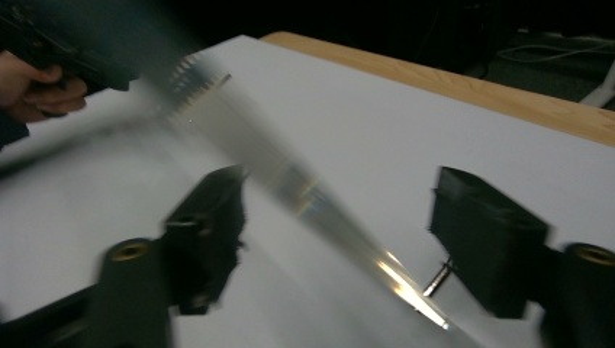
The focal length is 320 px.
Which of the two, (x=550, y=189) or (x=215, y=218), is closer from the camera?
(x=215, y=218)

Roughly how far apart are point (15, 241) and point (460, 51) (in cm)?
180.6

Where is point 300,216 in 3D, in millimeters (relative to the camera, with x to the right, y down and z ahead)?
(-5, 33, 239)

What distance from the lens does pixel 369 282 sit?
191mm

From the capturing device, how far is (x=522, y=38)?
175.4 centimetres

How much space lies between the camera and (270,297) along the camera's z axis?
19.5 centimetres

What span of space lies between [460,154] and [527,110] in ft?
0.404

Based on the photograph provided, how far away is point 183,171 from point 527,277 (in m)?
0.295

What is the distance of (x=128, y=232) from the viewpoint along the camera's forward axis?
0.848 ft

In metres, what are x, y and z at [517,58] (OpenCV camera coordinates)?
(1.087, -0.595, 1.619)

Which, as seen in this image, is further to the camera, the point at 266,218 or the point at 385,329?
the point at 266,218

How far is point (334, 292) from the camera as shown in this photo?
190 millimetres

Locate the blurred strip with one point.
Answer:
(312, 203)

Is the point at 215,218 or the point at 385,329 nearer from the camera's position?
the point at 215,218

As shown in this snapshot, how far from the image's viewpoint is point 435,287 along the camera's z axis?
0.181 metres

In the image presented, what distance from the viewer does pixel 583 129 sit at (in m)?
0.283

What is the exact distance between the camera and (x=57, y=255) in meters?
0.253

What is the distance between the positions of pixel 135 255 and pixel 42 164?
1.355 feet
